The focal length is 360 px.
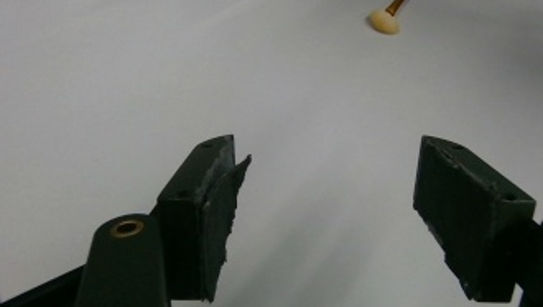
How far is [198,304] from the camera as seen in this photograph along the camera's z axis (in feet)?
0.54

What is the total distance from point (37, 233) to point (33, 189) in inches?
0.97

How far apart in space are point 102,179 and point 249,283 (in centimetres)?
9.3

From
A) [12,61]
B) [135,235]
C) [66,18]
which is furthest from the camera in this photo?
[66,18]

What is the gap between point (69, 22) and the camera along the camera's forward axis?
25.6cm

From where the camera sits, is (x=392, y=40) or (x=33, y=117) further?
(x=392, y=40)

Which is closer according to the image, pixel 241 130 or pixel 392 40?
pixel 241 130

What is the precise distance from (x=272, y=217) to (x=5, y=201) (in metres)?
0.13

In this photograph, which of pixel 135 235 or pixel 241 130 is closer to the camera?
pixel 135 235

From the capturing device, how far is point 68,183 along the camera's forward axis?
0.19 metres

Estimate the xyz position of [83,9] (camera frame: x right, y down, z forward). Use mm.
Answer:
(-136, -106, 264)

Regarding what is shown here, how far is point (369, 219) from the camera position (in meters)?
0.19

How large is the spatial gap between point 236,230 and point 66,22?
195 mm

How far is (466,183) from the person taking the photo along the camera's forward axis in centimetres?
7.8

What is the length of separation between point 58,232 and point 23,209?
22 millimetres

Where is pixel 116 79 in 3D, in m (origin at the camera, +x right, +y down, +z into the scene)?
(-0.098, -0.047, 0.231)

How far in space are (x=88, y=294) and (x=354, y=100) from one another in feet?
0.69

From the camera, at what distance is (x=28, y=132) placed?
20.5 centimetres

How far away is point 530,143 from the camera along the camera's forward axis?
0.23 meters

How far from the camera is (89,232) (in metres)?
0.18

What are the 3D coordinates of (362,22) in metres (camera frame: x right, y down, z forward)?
(0.076, -0.109, 0.287)

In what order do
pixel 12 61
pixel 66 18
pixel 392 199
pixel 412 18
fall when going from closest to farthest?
pixel 392 199, pixel 12 61, pixel 66 18, pixel 412 18

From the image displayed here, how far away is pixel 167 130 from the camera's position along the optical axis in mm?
213
